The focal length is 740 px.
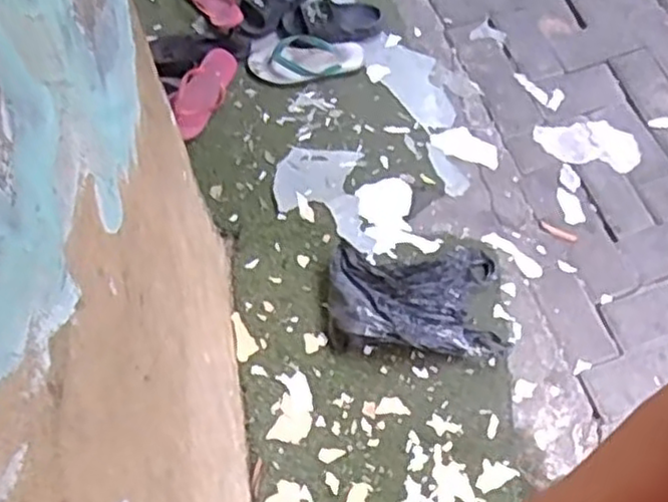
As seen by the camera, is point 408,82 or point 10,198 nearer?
point 10,198

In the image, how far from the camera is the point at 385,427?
4.297ft

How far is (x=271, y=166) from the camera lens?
155.4 centimetres

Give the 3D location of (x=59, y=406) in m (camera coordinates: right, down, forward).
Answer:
(-0.157, 0.089, 0.427)

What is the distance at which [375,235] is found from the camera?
1.479 metres

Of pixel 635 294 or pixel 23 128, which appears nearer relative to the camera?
pixel 23 128

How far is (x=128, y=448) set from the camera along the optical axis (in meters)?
0.563

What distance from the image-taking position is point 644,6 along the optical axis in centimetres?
182.0

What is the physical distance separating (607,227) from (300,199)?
2.114 ft

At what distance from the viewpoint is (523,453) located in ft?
4.274

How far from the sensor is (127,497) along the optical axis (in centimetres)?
53.8

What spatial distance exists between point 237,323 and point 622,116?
0.990 metres

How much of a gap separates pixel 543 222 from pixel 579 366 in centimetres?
31.5

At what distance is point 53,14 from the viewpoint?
53.6 cm

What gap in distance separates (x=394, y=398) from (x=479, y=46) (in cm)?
90.2

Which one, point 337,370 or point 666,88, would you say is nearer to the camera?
point 337,370

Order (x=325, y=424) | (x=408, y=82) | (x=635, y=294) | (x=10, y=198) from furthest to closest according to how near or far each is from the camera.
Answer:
(x=408, y=82) > (x=635, y=294) > (x=325, y=424) > (x=10, y=198)

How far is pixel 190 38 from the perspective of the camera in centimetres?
175.1

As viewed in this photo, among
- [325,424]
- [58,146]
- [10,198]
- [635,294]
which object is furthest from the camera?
[635,294]

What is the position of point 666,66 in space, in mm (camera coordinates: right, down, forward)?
(784, -434, 1720)

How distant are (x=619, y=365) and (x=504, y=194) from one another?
41.7 centimetres

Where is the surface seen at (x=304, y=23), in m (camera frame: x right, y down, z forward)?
(-0.069, -0.527, 1.713)

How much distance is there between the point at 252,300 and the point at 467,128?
0.622m
